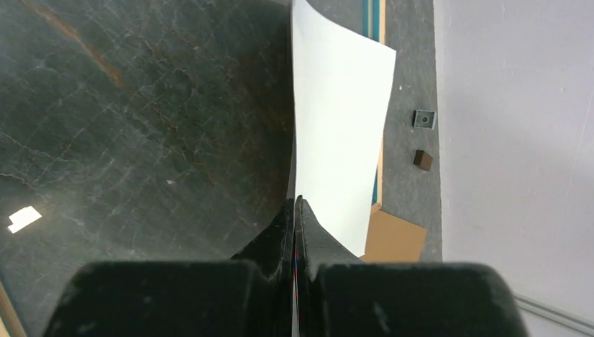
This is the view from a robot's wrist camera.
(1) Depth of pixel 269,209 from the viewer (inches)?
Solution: 13.1 in
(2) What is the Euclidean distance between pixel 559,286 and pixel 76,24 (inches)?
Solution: 39.4 in
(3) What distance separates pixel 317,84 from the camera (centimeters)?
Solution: 34.5 cm
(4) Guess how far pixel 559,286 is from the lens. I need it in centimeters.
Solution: 72.9 cm
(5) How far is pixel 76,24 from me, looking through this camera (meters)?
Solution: 0.185 m
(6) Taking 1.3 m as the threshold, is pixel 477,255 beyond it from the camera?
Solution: no
